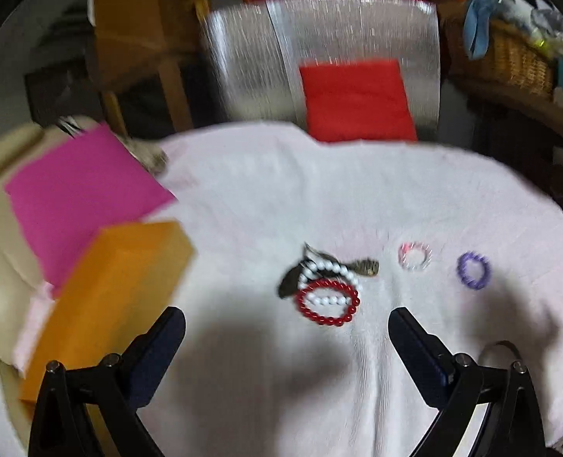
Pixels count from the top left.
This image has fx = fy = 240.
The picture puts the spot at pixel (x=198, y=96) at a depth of 88 cm.
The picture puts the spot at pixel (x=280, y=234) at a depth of 35 cm.
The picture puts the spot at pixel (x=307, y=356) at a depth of 20 cm.
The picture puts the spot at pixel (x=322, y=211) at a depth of 38 cm.
